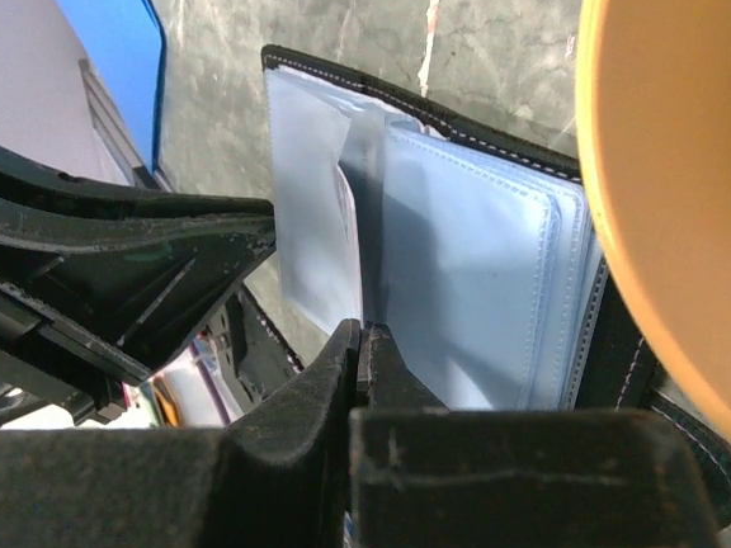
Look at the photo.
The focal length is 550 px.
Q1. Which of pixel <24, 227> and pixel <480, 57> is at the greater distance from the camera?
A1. pixel <24, 227>

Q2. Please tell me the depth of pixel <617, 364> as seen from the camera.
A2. ~0.105 meters

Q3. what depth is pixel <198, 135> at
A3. ~0.314 meters

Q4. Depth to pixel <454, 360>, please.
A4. ~0.145 meters

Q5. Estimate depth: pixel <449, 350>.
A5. ~0.146 meters

